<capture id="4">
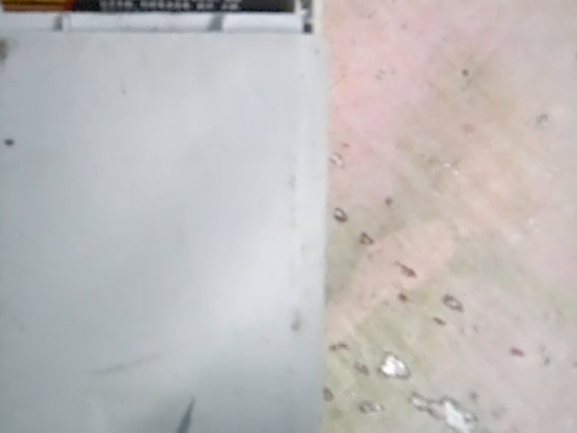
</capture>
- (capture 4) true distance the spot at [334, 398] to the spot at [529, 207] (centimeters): 4.4
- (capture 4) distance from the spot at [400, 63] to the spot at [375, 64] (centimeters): 0.4
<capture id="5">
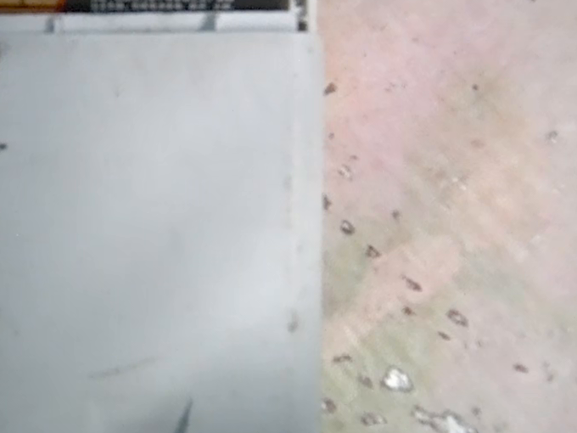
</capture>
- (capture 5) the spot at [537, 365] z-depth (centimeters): 11.2
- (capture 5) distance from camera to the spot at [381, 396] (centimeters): 10.6
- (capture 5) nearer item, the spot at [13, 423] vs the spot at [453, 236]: spot at [13, 423]
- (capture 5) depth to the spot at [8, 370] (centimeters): 7.6
